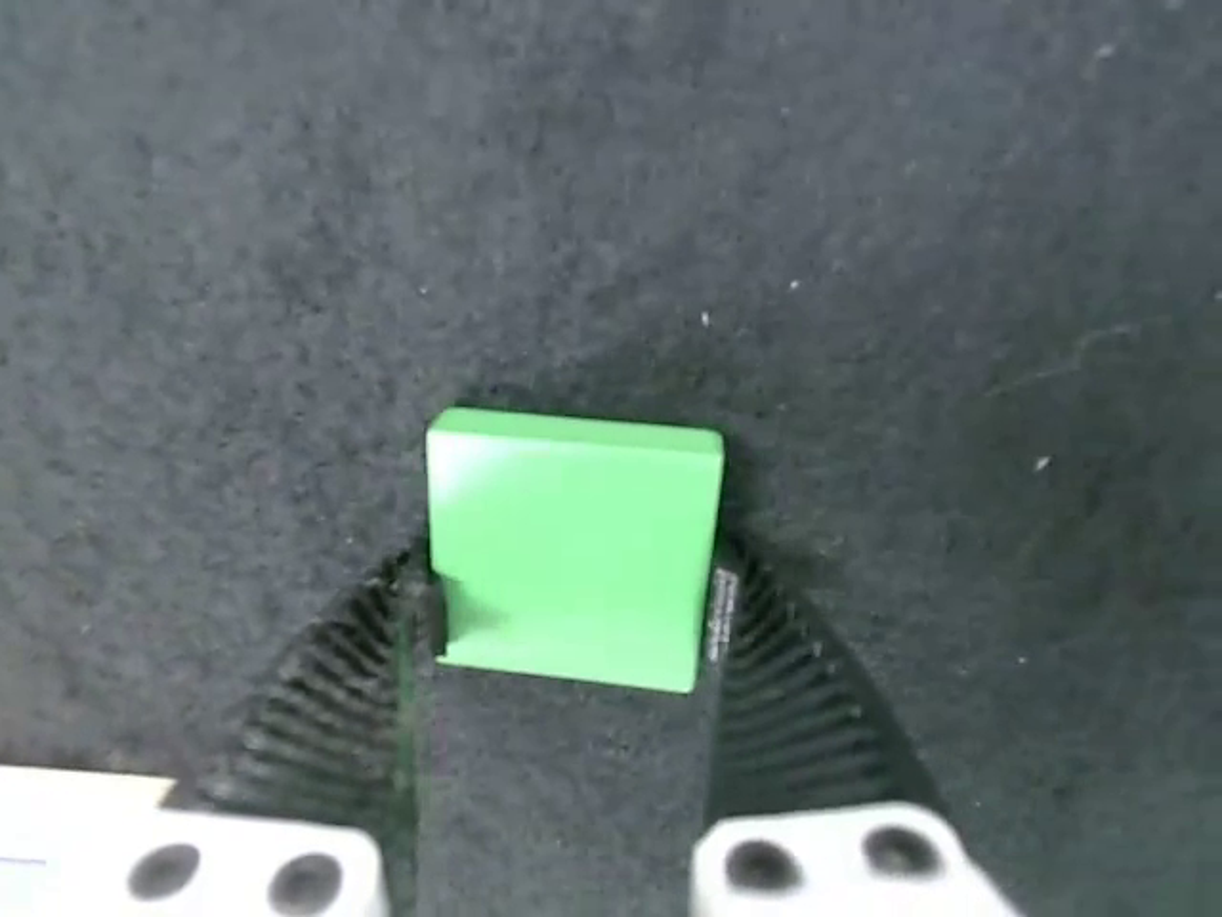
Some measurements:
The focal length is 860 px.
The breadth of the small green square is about 35 millimeters.
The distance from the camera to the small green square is 107 millimeters.
